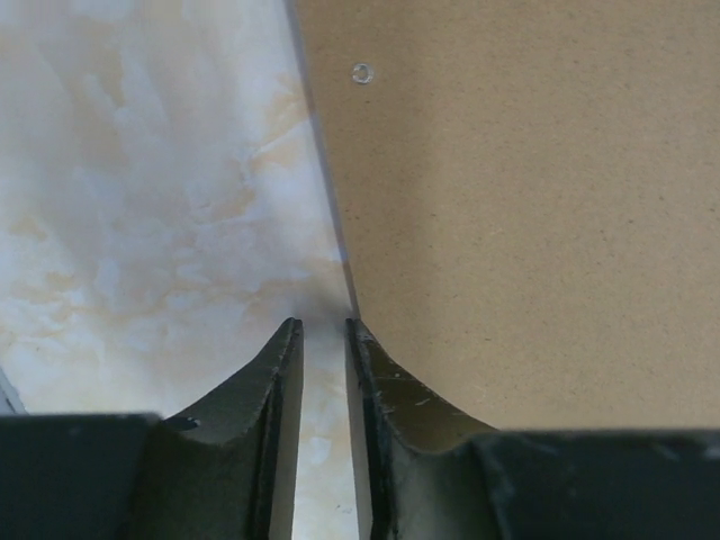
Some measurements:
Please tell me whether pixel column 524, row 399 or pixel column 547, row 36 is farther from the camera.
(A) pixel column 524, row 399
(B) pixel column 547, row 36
A
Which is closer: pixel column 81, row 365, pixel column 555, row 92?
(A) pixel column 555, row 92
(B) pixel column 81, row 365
A
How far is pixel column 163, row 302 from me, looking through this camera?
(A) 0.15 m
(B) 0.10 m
A
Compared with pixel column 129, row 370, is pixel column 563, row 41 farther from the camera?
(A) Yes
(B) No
B
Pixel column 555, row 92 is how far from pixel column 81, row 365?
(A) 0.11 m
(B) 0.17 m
B
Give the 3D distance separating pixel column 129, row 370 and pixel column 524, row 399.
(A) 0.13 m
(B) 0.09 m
A
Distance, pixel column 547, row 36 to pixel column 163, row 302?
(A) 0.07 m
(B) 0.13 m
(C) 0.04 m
B
